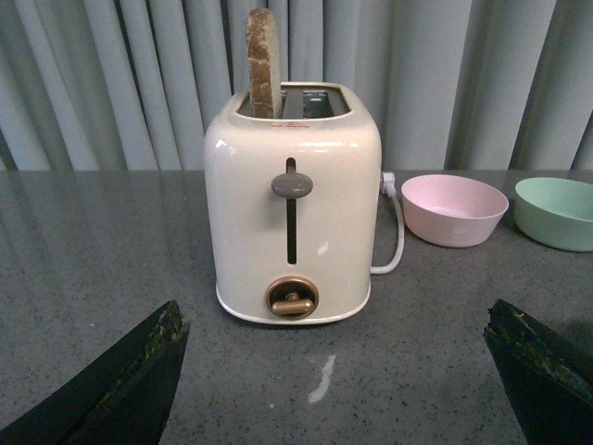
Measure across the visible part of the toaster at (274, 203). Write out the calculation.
True size: about 11.6 cm
Opposite edges: (208, 203), (377, 203)
Apparent size = 377 - 208 = 169 px
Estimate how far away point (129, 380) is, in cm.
7.1
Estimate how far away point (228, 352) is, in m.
0.28
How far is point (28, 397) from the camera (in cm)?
24.8
